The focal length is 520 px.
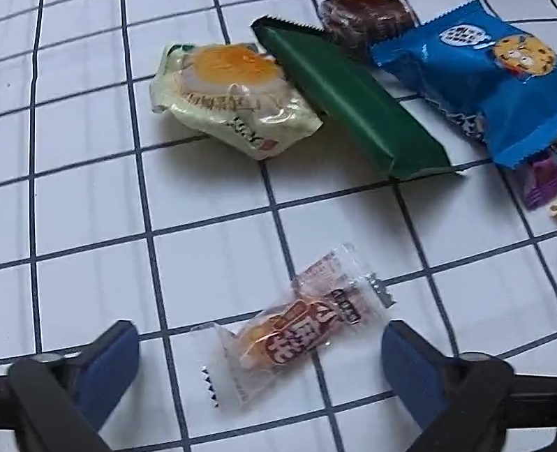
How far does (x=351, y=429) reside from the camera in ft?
0.517

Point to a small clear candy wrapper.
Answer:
[301,326]

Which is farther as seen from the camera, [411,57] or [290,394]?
[411,57]

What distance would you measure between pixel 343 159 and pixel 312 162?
12mm

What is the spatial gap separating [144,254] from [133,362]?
5.3cm

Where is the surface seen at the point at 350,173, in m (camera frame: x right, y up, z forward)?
(0.028, 0.020, 0.200)

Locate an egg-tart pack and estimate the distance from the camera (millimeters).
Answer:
[232, 96], 176 millimeters

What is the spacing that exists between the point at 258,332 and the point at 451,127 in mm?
118

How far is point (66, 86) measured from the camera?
0.723ft

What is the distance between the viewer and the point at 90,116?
0.213m

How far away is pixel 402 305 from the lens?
0.176 m

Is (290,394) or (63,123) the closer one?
(290,394)

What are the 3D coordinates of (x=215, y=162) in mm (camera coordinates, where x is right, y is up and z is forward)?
(-25, 25, 202)

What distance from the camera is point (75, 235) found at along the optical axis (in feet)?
0.617

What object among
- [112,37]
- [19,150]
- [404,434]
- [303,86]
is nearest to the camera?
[404,434]

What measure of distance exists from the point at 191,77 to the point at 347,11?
0.075 metres

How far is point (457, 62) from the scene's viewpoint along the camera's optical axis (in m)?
0.187

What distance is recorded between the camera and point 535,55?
17.4 centimetres

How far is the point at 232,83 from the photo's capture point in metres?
0.177
